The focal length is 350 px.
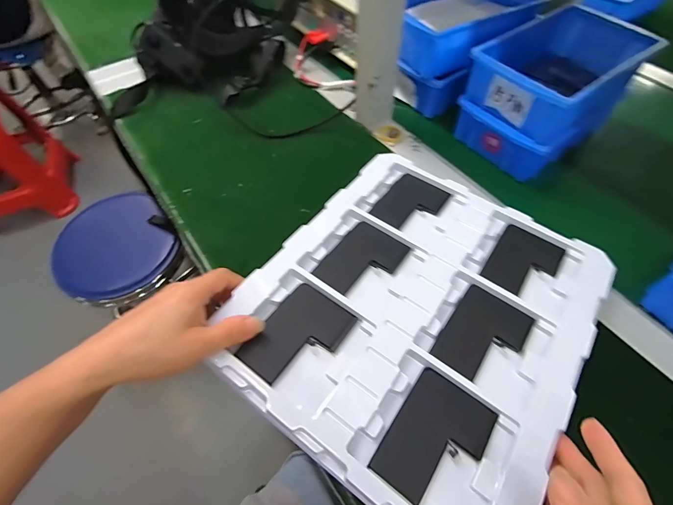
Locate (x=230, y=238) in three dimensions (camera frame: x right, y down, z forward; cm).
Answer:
(-13.5, -1.8, 43.9)

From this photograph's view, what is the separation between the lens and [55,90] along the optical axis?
168.2 cm

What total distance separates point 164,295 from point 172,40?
492mm

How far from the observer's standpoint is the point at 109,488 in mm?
937

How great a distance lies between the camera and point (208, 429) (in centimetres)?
106.2

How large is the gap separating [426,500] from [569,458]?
0.113m

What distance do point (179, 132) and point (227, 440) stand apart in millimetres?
927

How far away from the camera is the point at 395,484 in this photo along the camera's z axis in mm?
244

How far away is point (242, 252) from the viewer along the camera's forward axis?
43.8cm

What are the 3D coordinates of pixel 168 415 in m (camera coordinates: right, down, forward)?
(-0.504, 0.488, 1.037)

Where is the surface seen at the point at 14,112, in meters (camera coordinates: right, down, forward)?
(-1.266, -0.549, 1.358)

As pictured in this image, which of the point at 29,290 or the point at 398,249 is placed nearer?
the point at 398,249

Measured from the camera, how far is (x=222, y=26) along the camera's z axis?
646 mm

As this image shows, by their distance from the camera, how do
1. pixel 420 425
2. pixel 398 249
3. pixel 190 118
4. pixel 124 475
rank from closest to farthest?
pixel 420 425 < pixel 398 249 < pixel 190 118 < pixel 124 475

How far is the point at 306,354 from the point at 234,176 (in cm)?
28.9

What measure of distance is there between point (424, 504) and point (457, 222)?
0.868 ft

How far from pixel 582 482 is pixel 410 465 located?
11.9cm

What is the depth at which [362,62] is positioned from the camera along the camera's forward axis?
1.480 ft

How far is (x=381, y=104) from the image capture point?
0.496 meters

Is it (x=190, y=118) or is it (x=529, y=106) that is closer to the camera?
(x=529, y=106)

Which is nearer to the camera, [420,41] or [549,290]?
[549,290]

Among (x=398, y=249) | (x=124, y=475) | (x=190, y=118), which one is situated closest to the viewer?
(x=398, y=249)

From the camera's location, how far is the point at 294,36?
24.75 inches
